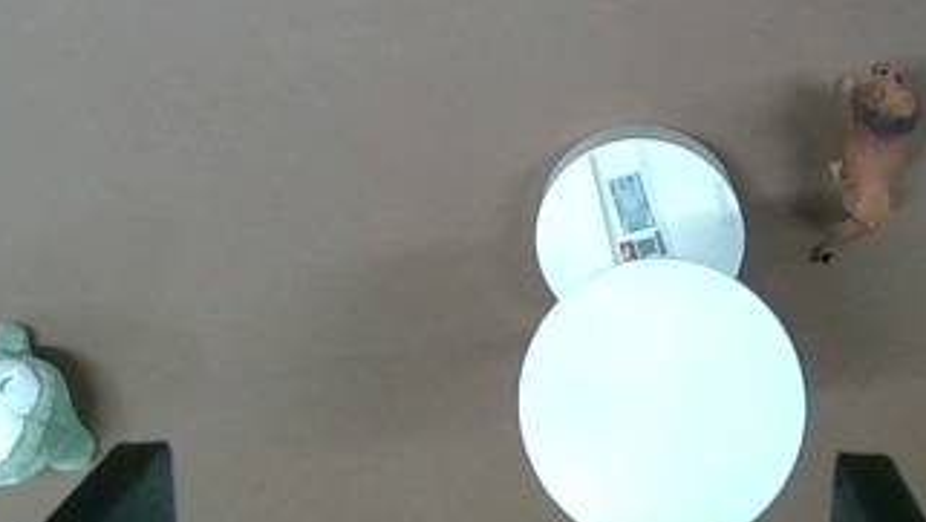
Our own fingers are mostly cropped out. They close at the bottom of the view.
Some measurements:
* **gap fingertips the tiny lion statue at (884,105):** 0.44 metres
